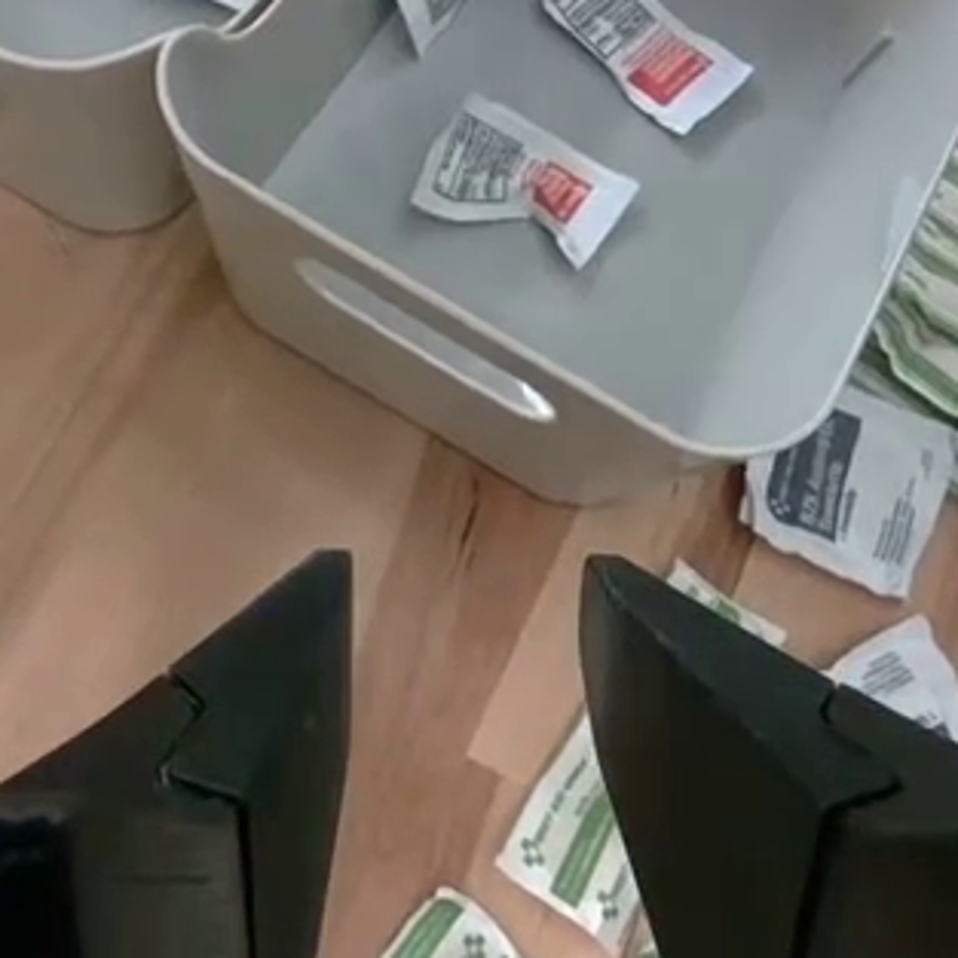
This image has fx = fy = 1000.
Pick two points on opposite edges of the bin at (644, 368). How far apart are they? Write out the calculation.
True size ≈ 14.1 cm
Opposite edges: (200, 194), (928, 194)
Size in pixels = 928 − 200 = 728 px
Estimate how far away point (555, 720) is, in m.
0.232
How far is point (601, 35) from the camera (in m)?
0.286
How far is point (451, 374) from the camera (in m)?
0.201
